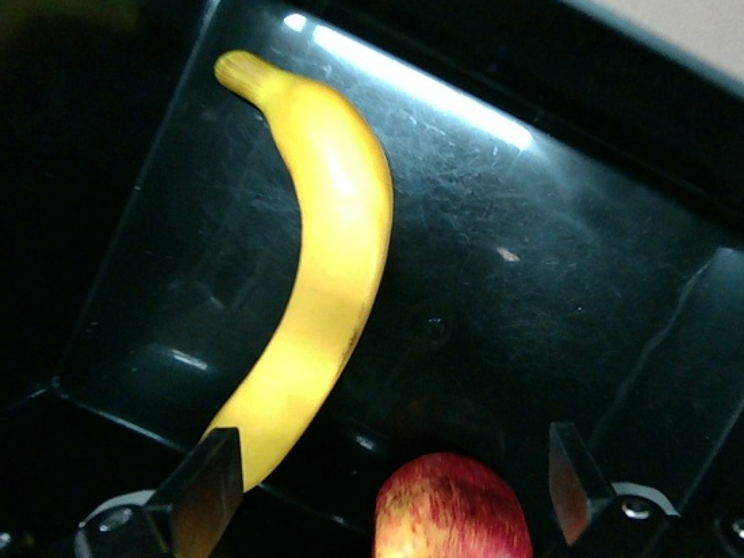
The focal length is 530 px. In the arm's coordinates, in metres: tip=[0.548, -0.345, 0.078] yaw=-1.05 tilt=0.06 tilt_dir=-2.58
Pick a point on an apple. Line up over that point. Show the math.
Apple: pixel (449, 509)
Spot straight below the gripper: (409, 346)
Offset right in the image ≈ 0.017 m
Offset up in the image ≈ -0.045 m
Image right, in the arm's axes = (cos(yaw), sin(yaw)) = (cos(-1.05), sin(-1.05)) = (0.498, -0.867)
Image up, in the arm's axes = (-sin(yaw), cos(yaw)) = (0.867, 0.498)
Move = offset right · image right + offset up · image up = 0.017 · (0.498, -0.867) + (-0.045) · (0.867, 0.498) = (-0.031, -0.037) m
Goal = tip + move = (0.548, -0.345) + (-0.031, -0.037) = (0.517, -0.382) m
Length of the move = √((-0.031)² + (-0.037)²) = 0.048 m
Lined up before the move (within 0.02 m)? 0.048 ≥ 0.02, so no
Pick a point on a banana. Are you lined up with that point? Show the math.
Banana: pixel (326, 275)
Spot straight below the gripper: (409, 346)
Offset right in the image ≈ -0.029 m
Offset up in the image ≈ 0.043 m
Image right, in the arm's axes = (cos(yaw), sin(yaw)) = (cos(-1.05), sin(-1.05)) = (0.498, -0.867)
Image up, in the arm's axes = (-sin(yaw), cos(yaw)) = (0.867, 0.498)
Move = offset right · image right + offset up · image up = -0.029 · (0.498, -0.867) + 0.043 · (0.867, 0.498) = (0.023, 0.047) m
Goal = tip + move = (0.548, -0.345) + (0.023, 0.047) = (0.571, -0.298) m
Length of the move = √(0.023² + 0.047²) = 0.052 m
Lined up (within 0.02 m)? 0.052 ≥ 0.02, so no
